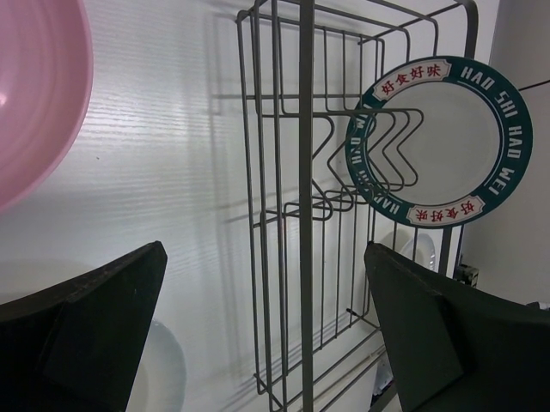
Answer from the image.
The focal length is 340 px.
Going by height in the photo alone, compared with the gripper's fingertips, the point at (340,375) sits lower.
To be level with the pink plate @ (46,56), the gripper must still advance 10.5 cm.
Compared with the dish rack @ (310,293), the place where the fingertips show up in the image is higher.
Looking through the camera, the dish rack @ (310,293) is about 23.5 cm away.
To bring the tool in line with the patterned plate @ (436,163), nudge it right.
